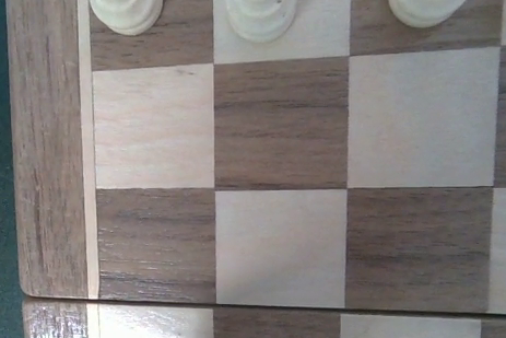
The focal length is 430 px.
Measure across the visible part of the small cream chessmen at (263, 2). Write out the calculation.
True size ~ 1.5 cm
Edges: (226, 2), (296, 2)
Apparent size = 296 - 226 = 70 px
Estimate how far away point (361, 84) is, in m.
0.095
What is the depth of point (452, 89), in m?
0.091
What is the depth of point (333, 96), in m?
0.096
